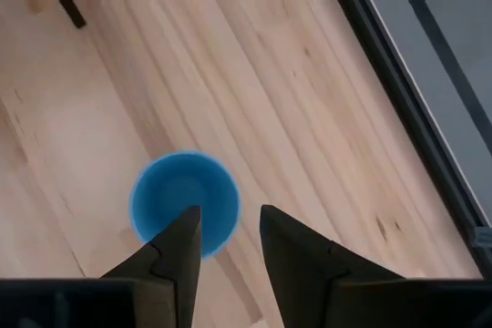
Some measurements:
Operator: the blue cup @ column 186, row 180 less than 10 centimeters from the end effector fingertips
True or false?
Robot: False
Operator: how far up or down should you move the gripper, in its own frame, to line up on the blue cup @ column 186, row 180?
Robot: Down 6.8 centimeters
